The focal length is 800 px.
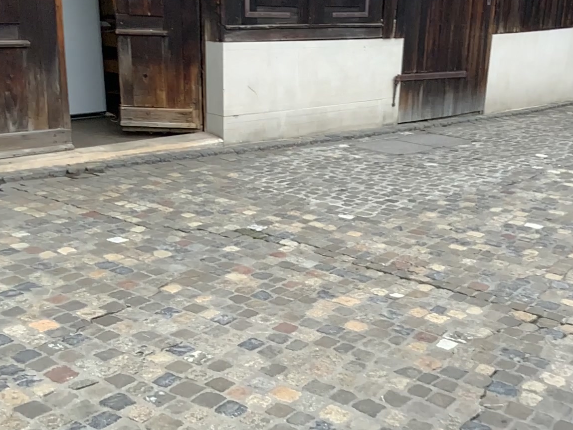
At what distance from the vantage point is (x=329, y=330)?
324 cm

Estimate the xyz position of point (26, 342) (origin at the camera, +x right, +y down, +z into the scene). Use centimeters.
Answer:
(-97, 48, 308)

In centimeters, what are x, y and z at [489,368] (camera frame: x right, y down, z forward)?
(76, 57, 294)

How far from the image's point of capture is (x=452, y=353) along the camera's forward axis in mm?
3059

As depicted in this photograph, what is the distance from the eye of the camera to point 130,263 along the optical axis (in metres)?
3.93

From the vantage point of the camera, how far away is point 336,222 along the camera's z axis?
4.74 m

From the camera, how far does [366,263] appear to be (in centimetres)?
404

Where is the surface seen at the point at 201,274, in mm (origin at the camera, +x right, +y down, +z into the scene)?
(-396, 283, 3813)

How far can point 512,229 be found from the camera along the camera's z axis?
4693 mm

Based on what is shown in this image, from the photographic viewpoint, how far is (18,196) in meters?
5.00

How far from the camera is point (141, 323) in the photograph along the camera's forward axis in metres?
3.27

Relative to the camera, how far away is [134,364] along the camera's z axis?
2.92 metres
